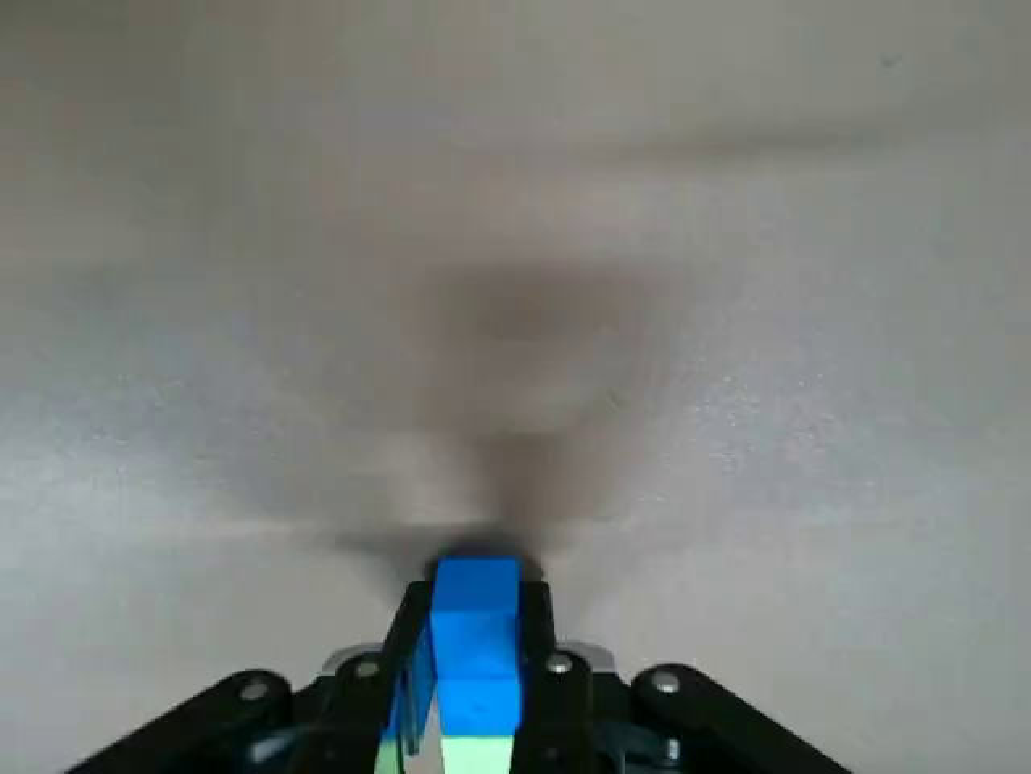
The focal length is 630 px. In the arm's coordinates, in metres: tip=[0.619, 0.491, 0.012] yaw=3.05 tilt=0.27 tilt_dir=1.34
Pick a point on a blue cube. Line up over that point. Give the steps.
Blue cube: pixel (477, 623)
Where the gripper would land: (483, 608)
Offset right in the image ~ 0.001 m
Offset up in the image ~ 0.014 m (as if seen from straight overhead; perspective puts the point's pixel below the landing spot)
Image right, in the arm's axes = (cos(yaw), sin(yaw)) = (cos(3.05), sin(3.05)) = (-0.996, 0.091)
Image up, in the arm's axes = (-sin(yaw), cos(yaw)) = (-0.091, -0.996)
Move = offset right * image right + offset up * image up = 0.001 * (-0.996, 0.091) + 0.014 * (-0.091, -0.996) = (-0.002, -0.014) m
Goal = tip + move = (0.619, 0.491) + (-0.002, -0.014) = (0.617, 0.477) m
Distance to move = sqrt((-0.002)**2 + (-0.014)**2) = 0.014 m
Already lined up (within 0.02 m)? 0.014 < 0.02, so yes
